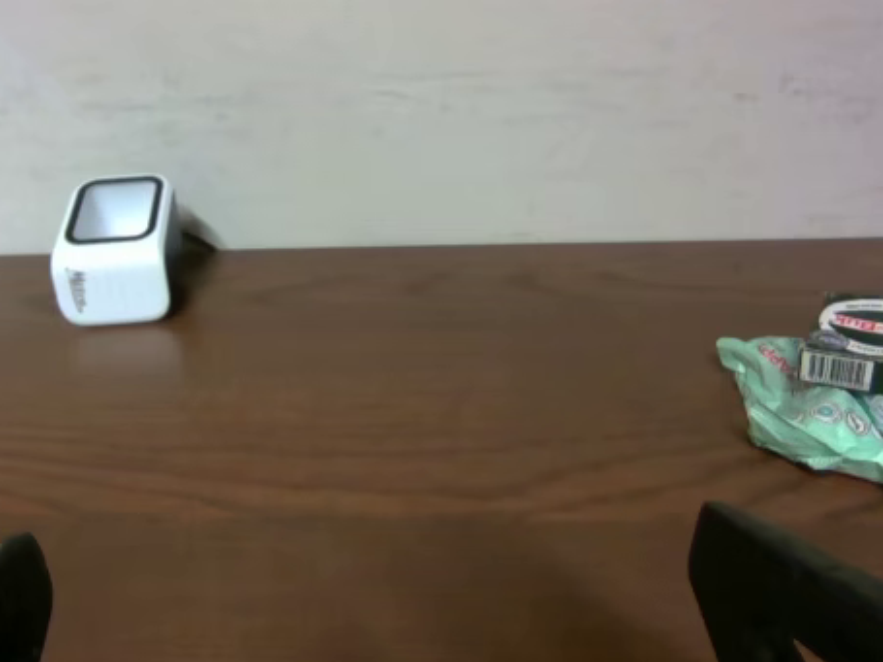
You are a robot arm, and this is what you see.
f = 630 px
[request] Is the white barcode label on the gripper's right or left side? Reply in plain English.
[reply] Relative to the end effector, the white barcode label falls on the right.
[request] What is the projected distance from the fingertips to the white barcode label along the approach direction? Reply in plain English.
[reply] The approach depth from the fingertips to the white barcode label is about 23 cm.
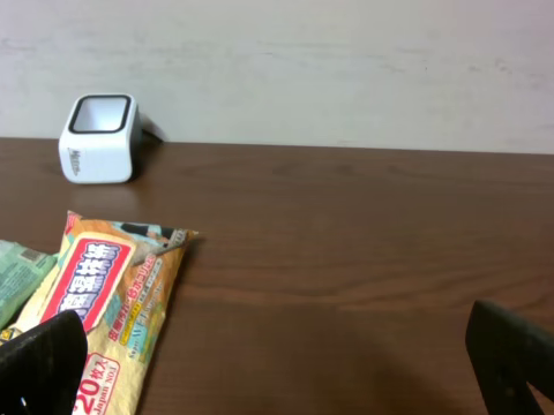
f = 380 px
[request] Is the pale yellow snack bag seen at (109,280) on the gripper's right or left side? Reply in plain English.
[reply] Relative to the end effector, the pale yellow snack bag falls on the left.
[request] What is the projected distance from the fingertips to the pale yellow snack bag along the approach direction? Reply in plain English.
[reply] The approach depth from the fingertips to the pale yellow snack bag is about 15 cm.
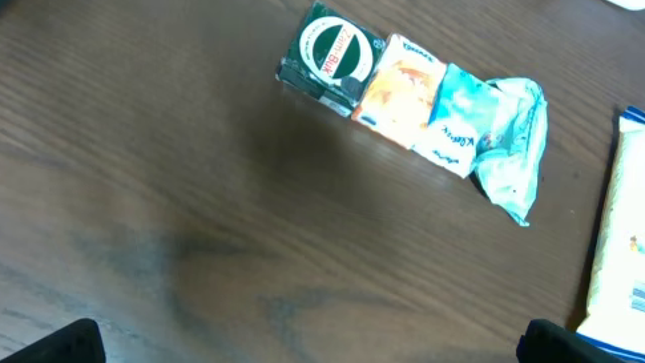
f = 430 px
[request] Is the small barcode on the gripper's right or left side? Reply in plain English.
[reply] Relative to the end effector, the small barcode falls on the right.
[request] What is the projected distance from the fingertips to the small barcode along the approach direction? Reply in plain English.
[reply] The approach depth from the fingertips to the small barcode is about 20 cm.
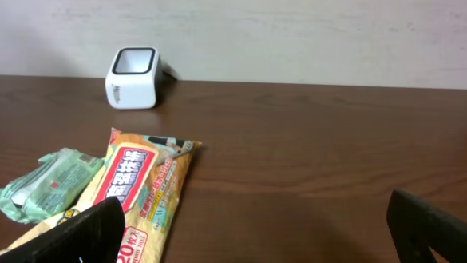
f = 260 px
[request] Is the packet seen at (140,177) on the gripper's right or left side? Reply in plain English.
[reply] Relative to the end effector, the packet seen at (140,177) falls on the left.
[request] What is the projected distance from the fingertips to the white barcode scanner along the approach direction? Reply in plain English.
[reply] The approach depth from the fingertips to the white barcode scanner is about 39 cm.
